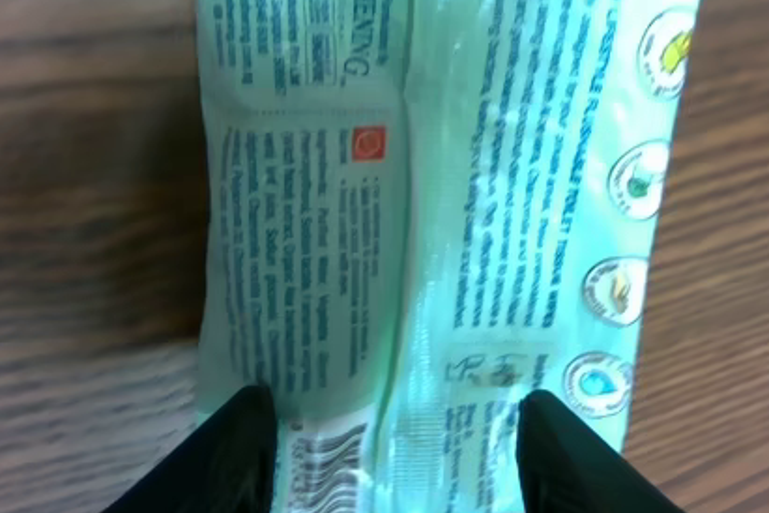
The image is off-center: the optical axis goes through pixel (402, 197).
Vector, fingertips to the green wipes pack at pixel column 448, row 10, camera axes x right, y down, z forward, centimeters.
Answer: 0.7, -6.3, -0.4
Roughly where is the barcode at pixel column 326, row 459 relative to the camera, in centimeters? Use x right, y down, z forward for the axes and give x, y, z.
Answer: -1.3, 4.4, 10.1
